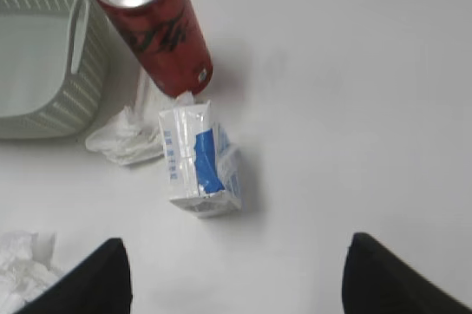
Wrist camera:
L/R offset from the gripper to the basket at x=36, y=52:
left by 18.9 cm
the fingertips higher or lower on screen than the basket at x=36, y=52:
lower
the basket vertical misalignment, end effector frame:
up by 1.6 cm
